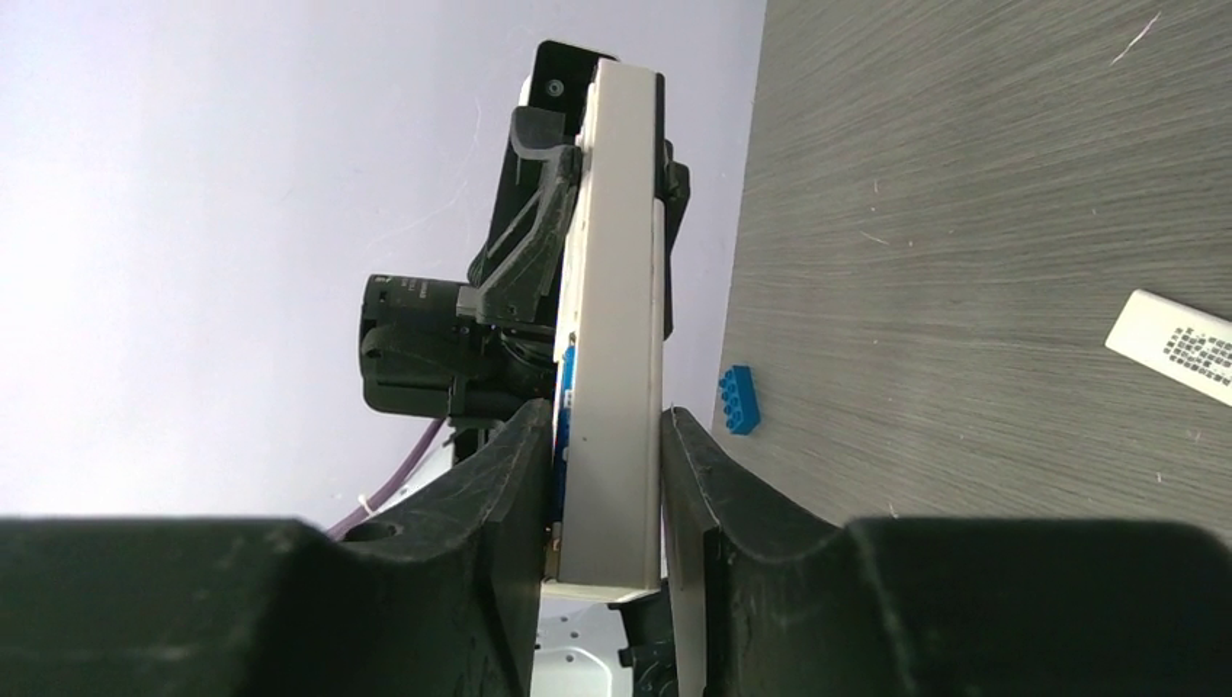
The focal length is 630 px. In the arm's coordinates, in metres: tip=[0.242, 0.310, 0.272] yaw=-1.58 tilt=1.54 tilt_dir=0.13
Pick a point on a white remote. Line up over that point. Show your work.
White remote: at (1165, 334)
Where the gripper would land: (606, 421)
Offset right in the picture ≈ -0.024 m, after correcting for the viewing angle (in raw pixels, the point is right of the landing spot)
Offset up in the picture ≈ 0.082 m
Picture right, in the arm's axes = (cos(yaw), sin(yaw)) = (cos(-1.58), sin(-1.58)) = (-0.009, -1.000)
Picture up, in the arm's axes = (-sin(yaw), cos(yaw)) = (1.000, -0.009)
Move = offset right × picture right + offset up × picture up = -0.024 × (-0.009, -1.000) + 0.082 × (1.000, -0.009) = (0.082, 0.023) m
Goal = tip + move = (0.242, 0.310) + (0.082, 0.023) = (0.324, 0.333) m
Length of the move = √(0.082² + 0.023²) = 0.085 m
Lined up before the move (within 0.02 m)? 0.085 ≥ 0.02, so no
